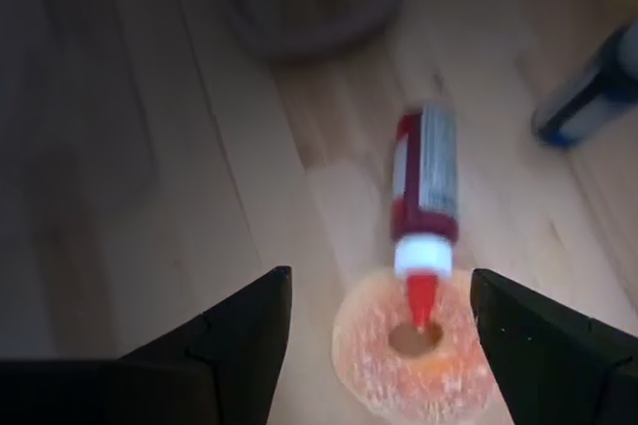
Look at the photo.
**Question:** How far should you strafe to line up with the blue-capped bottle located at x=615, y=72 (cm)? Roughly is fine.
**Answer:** right: 11 cm

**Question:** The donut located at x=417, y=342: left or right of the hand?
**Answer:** right

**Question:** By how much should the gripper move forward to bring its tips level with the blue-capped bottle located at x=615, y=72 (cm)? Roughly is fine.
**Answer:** ~9 cm

